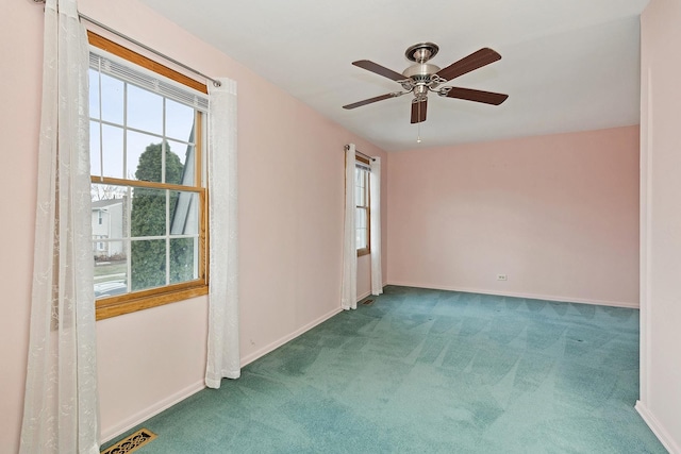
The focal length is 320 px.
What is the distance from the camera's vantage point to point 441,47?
2.43m

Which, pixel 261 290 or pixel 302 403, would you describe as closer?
pixel 302 403

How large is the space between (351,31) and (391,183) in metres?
4.09

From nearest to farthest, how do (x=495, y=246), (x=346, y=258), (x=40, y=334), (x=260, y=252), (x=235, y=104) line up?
(x=40, y=334) < (x=235, y=104) < (x=260, y=252) < (x=346, y=258) < (x=495, y=246)

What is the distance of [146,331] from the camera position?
206 centimetres

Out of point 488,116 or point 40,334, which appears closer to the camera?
point 40,334

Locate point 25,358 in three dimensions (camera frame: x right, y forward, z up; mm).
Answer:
(-1518, 1533, -635)

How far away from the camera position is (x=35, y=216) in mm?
1556

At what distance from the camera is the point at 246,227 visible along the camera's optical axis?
282 centimetres

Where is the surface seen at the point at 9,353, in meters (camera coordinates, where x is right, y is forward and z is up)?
(-1.54, 1.48, -0.59)

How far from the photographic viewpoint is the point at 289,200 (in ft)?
11.2

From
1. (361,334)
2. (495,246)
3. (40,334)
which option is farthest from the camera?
(495,246)

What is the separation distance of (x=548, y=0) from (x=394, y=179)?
428 cm

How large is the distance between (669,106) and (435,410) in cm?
228

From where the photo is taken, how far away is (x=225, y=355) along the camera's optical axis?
97.7 inches

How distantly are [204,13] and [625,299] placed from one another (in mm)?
6168

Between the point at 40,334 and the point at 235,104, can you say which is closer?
the point at 40,334

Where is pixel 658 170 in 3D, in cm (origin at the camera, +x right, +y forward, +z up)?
(186, 187, 33)

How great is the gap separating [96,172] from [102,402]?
1321 mm

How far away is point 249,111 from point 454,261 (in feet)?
14.3

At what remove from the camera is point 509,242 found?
5.30 m

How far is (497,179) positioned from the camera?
5367 millimetres

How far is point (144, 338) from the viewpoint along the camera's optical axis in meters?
2.04
